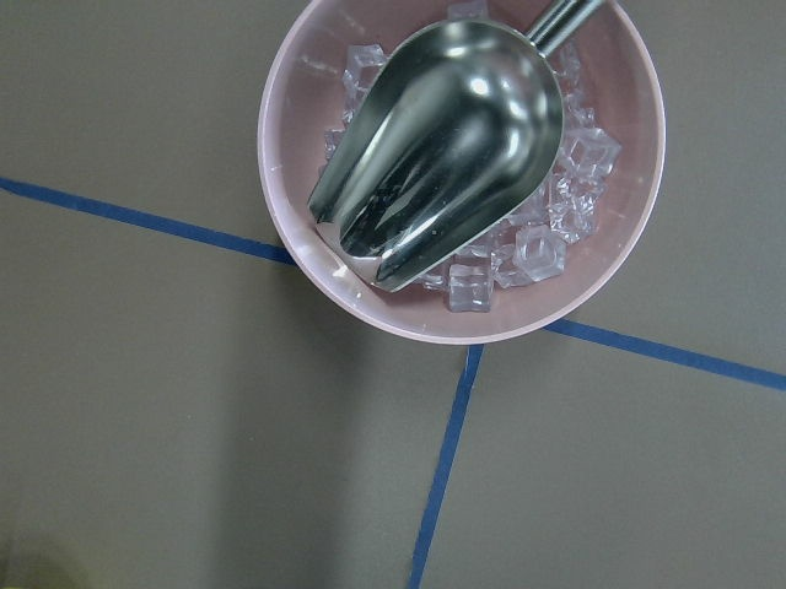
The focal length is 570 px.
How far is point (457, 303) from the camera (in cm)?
32.6
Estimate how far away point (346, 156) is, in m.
0.295
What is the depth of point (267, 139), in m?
0.284
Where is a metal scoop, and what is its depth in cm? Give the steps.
Location: (451, 140)
Endpoints: (369, 281), (518, 32)
Size in the image = √((518 - 369)² + (281 - 32)²) = 290 px
Actual size ≈ 14.6 cm
Depth = focal length · actual size / size in the image = 570 · 14.6 / 290 = 28.7 cm
